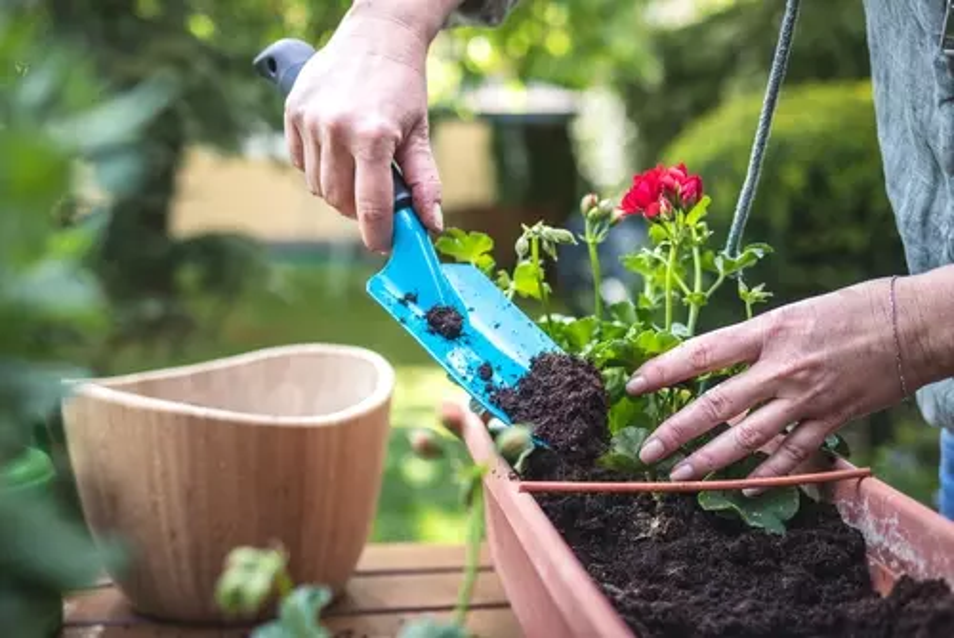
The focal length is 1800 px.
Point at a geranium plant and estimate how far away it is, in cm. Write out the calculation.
Pixel: (643, 318)
Opposite edges: (582, 199), (777, 531)
Size in pixels = sqrt((777 - 582)^2 + (531 - 199)^2) = 385 px
Physical size: about 23.2 cm
Depth = focal length * physical size / size in pixels = 1800 * 23.2 / 385 = 108.5 cm
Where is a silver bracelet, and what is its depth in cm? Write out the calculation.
Pixel: (897, 342)
Opposite edges: (891, 277), (905, 400)
Size in pixels = sqrt((905 - 891)^2 + (400 - 277)^2) = 124 px
Physical size: about 6.5 cm
Depth = focal length * physical size / size in pixels = 1800 * 6.5 / 124 = 94.4 cm
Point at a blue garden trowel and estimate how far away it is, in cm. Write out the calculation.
Pixel: (437, 281)
Opposite edges: (269, 48), (510, 423)
Size in pixels = sqrt((510 - 269)^2 + (423 - 48)^2) = 446 px
Physical size: about 26.2 cm
Depth = focal length * physical size / size in pixels = 1800 * 26.2 / 446 = 105.7 cm
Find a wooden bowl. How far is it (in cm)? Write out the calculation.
Pixel: (231, 467)
Opposite edges: (82, 505), (388, 428)
Size in pixels = sqrt((388 - 82)^2 + (505 - 428)^2) = 316 px
Physical size: about 19.4 cm
Depth = focal length * physical size / size in pixels = 1800 * 19.4 / 316 = 110.5 cm
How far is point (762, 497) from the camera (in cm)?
99.1
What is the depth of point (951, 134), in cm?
102.6
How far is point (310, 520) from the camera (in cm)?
112.5
